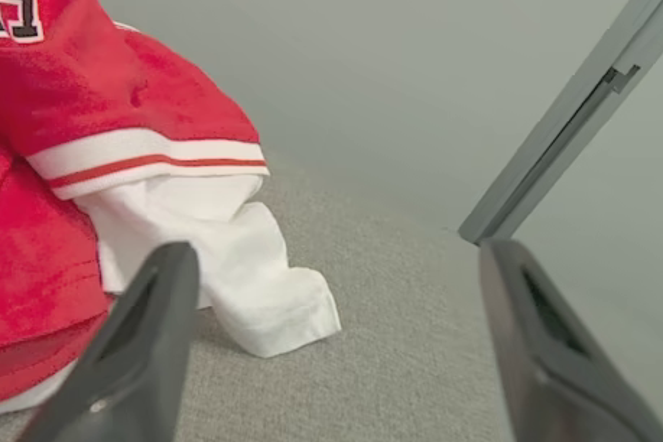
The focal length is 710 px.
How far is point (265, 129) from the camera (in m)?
0.78
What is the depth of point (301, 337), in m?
0.31
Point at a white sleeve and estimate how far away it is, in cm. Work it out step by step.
Position in the image: (269, 296)
Edge pixels: (178, 175), (235, 342)
Size in pixels = √((235 − 178)² + (342 − 175)²) = 176 px
True size ≈ 7.1 cm
Depth = focal length × true size ÷ size in pixels = 710 × 7.1 ÷ 176 = 28.6 cm
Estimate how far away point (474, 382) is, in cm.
35.5
